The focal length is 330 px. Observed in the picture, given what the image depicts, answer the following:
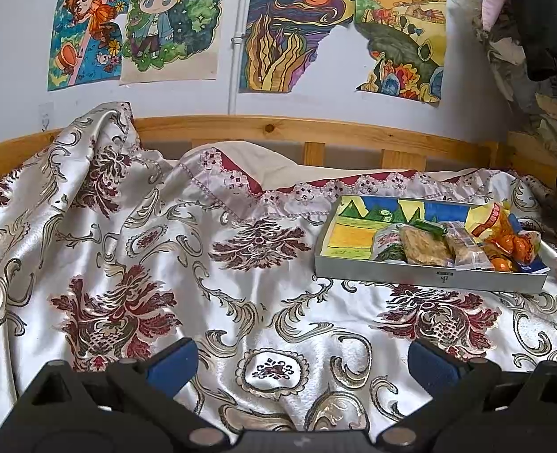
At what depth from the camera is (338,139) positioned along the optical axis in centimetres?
74.7

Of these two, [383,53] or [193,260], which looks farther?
[383,53]

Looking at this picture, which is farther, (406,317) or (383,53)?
(383,53)

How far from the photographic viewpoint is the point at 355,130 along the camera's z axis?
0.742m

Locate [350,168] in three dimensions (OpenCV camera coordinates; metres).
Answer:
(0.171, -0.140, 0.771)

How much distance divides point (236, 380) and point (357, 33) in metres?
0.809

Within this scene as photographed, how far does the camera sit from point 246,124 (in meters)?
0.730

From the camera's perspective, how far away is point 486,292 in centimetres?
36.9

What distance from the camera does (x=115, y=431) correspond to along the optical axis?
5.3cm

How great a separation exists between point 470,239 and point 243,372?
372 millimetres

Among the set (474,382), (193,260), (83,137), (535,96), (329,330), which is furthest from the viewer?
(535,96)

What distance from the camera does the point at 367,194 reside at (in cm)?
66.6

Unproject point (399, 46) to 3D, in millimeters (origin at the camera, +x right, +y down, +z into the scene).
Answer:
(301, -479, 727)

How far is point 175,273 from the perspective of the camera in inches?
14.25

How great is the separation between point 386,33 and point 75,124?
73.9 centimetres

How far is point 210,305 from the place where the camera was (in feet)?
1.215

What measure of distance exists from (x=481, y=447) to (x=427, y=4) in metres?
0.981

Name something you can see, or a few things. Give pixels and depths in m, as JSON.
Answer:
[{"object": "wooden bed rail", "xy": [256, 127], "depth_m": 0.733}]
